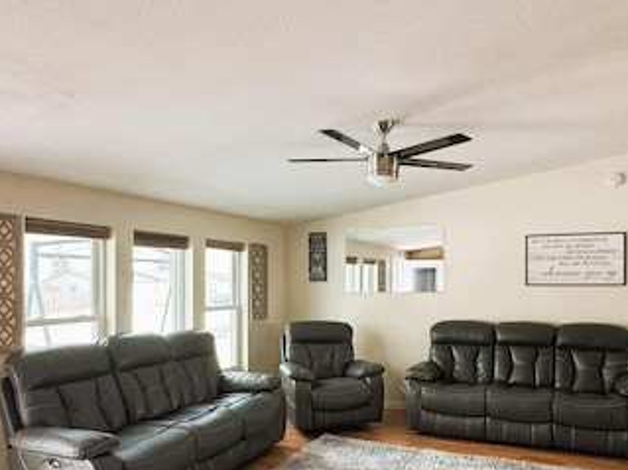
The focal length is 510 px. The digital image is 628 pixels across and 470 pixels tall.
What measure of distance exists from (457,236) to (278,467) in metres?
2.98

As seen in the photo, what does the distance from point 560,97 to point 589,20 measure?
0.93 metres

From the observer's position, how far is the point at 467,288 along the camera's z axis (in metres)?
5.21

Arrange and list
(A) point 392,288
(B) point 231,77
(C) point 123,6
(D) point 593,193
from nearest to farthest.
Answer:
(C) point 123,6 → (B) point 231,77 → (D) point 593,193 → (A) point 392,288

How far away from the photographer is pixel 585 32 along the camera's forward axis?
7.00 ft

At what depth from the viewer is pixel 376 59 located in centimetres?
222

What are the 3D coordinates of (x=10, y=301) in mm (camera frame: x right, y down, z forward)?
(-1894, 441, 3289)

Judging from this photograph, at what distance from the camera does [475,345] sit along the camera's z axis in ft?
15.8

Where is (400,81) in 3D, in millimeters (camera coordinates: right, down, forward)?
(420, -710, 2456)

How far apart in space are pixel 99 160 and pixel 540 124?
284cm

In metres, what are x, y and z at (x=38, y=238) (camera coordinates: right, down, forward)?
(-1.90, 0.05, 3.67)

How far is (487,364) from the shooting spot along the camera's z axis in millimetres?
4681

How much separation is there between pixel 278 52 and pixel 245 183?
2.17 metres

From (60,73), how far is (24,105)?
379mm

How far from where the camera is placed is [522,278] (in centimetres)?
495

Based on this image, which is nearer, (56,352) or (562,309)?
(56,352)

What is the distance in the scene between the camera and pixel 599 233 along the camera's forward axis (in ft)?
15.2

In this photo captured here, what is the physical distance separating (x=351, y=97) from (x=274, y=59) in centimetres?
58

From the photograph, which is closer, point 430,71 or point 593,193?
point 430,71

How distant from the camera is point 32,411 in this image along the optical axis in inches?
118

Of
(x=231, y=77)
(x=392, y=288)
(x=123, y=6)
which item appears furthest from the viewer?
(x=392, y=288)

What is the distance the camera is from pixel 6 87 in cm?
216

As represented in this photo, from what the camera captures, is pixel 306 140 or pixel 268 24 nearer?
pixel 268 24
